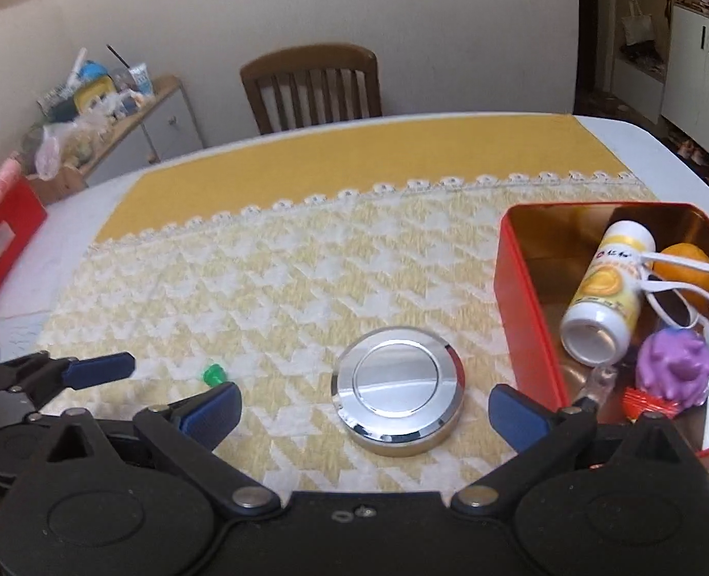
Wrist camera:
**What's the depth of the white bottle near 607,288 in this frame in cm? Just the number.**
18.5

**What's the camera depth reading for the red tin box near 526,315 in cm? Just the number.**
18.7

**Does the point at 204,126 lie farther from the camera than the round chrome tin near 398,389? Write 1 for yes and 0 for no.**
1

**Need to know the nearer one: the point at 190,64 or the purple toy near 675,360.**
purple toy near 675,360

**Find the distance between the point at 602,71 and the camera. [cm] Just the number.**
212.1

